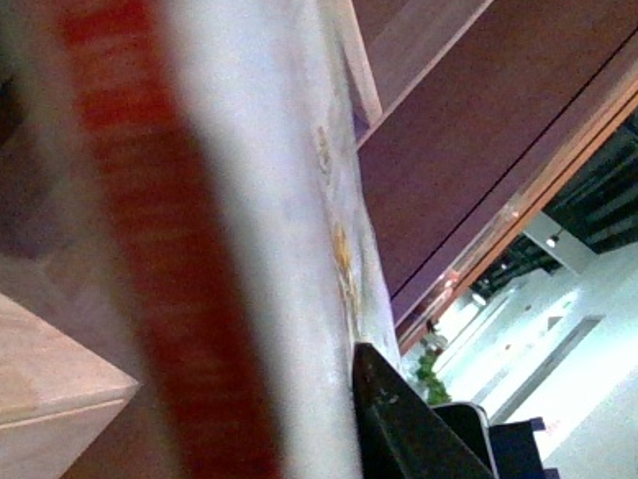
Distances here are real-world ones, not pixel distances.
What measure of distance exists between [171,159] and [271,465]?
3.3 centimetres

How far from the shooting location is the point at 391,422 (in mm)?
79

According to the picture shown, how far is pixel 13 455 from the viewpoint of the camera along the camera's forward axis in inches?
18.07

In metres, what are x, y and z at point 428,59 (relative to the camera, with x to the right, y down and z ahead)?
(0.095, -0.158, 0.582)

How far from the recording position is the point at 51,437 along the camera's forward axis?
501mm

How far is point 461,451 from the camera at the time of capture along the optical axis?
0.249 feet

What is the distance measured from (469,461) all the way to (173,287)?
3.8 centimetres

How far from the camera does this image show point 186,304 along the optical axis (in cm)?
6.7

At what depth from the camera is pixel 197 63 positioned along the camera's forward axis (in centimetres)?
7.1

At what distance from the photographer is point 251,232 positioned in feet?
0.234

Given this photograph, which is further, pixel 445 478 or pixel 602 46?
pixel 602 46

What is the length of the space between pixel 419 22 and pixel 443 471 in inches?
22.32

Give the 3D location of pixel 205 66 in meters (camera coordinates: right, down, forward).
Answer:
(-0.013, -0.019, 0.072)

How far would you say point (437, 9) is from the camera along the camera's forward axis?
0.590 meters

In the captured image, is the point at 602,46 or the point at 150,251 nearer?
the point at 150,251

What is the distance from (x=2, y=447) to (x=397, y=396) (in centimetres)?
43.5

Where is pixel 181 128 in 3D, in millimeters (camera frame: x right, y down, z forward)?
(-15, -12, 68)

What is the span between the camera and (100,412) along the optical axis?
1.818 ft
